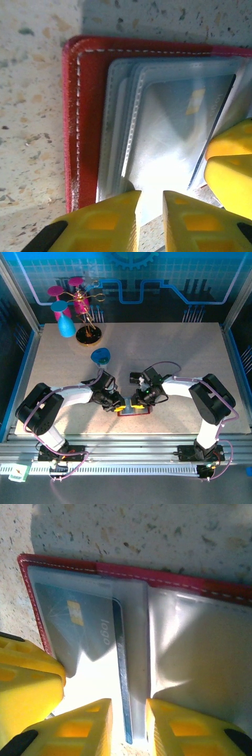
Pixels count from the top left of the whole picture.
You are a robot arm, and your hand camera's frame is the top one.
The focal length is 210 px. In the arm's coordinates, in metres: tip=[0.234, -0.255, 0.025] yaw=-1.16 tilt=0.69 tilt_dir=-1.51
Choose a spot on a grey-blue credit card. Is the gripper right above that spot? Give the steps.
Grey-blue credit card: at (175, 121)
Going straight down, the gripper lands at: (142, 189)
Error right in the image ≈ 0.017 m
Error up in the image ≈ 0.034 m
Image right, in the arm's axes = (cos(yaw), sin(yaw)) = (cos(-1.16), sin(-1.16)) = (0.399, -0.917)
Image up, in the arm's axes = (-sin(yaw), cos(yaw)) = (0.917, 0.399)
Move = error right × image right + error up × image up = 0.017 × (0.399, -0.917) + 0.034 × (0.917, 0.399) = (0.038, -0.002) m
Goal = tip + move = (0.234, -0.255) + (0.038, -0.002) = (0.272, -0.257) m
Distance to move = √(0.038² + (-0.002)²) = 0.038 m
Lined up (within 0.02 m)? 0.038 ≥ 0.02, so no
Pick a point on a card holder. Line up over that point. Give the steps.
Card holder: at (86, 105)
Going straight down, the gripper lands at: (142, 189)
Error right in the image ≈ -0.014 m
Error up in the image ≈ 0.052 m
Image right, in the arm's axes = (cos(yaw), sin(yaw)) = (cos(-1.16), sin(-1.16)) = (0.399, -0.917)
Image up, in the arm's axes = (-sin(yaw), cos(yaw)) = (0.917, 0.399)
Move = error right × image right + error up × image up = -0.014 × (0.399, -0.917) + 0.052 × (0.917, 0.399) = (0.042, 0.034) m
Goal = tip + move = (0.234, -0.255) + (0.042, 0.034) = (0.276, -0.221) m
Distance to move = √(0.042² + 0.034²) = 0.054 m
Lined up already (within 0.02 m)? 0.054 ≥ 0.02, so no
